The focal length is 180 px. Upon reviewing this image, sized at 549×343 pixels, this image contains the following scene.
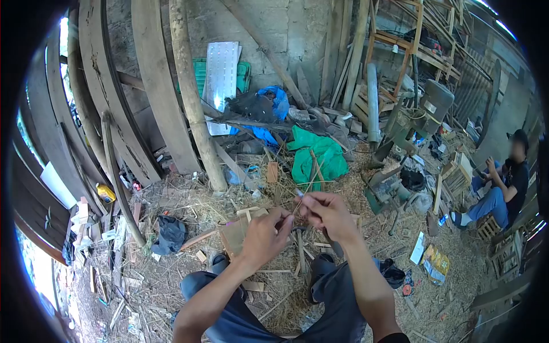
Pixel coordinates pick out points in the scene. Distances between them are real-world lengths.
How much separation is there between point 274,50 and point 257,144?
2.612 feet

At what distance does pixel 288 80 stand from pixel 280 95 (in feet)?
0.45

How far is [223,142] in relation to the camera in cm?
115.3

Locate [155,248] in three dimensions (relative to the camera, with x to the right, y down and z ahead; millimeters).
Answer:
(-688, 397, 726)

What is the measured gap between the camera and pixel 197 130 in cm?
74.1

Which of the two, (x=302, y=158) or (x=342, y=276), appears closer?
(x=342, y=276)

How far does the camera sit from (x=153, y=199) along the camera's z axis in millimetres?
930

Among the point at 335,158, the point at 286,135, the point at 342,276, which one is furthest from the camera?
the point at 286,135

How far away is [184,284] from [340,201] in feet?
1.28

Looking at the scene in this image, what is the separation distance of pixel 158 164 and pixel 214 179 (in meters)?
0.53

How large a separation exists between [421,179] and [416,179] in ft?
0.13

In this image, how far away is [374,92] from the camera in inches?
43.75

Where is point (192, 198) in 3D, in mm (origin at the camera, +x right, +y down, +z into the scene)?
(-491, 123, 890)

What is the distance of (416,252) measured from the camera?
756 mm

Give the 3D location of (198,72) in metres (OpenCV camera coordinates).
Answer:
(-0.585, -0.738, 0.986)

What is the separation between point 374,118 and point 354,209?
683mm

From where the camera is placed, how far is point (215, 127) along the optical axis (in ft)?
3.62

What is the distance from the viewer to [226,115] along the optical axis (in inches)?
34.28

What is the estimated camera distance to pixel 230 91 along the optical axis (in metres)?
1.05

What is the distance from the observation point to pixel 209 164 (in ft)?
2.75

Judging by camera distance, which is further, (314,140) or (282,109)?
(282,109)

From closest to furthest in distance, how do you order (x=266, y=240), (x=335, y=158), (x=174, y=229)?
1. (x=266, y=240)
2. (x=174, y=229)
3. (x=335, y=158)

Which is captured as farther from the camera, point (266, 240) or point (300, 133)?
point (300, 133)
